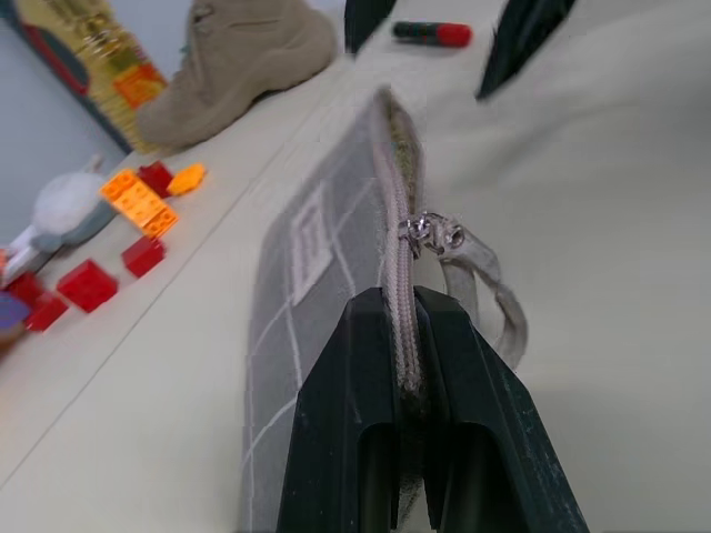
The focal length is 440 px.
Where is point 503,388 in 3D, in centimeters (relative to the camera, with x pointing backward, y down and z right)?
(-6.4, 1.7, 2.2)

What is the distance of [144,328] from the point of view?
0.292 metres

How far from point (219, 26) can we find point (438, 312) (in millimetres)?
501

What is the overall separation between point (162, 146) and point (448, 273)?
522 millimetres

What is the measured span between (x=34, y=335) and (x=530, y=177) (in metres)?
0.399

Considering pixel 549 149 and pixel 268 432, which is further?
pixel 549 149

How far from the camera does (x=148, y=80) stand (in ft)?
1.883

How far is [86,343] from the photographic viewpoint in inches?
12.42

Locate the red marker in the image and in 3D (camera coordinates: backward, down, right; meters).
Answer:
(433, 34), at (-0.392, -0.213, 0.071)

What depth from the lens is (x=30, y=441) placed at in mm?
260

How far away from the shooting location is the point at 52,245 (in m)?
0.450

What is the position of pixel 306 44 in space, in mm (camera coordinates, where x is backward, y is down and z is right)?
(-490, -254, -54)

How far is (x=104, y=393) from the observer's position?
258mm

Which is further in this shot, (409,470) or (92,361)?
(92,361)

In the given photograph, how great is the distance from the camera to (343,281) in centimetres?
13.2

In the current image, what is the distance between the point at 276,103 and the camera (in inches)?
19.75

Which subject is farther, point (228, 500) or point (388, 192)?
point (228, 500)

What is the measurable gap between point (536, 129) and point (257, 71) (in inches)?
14.55
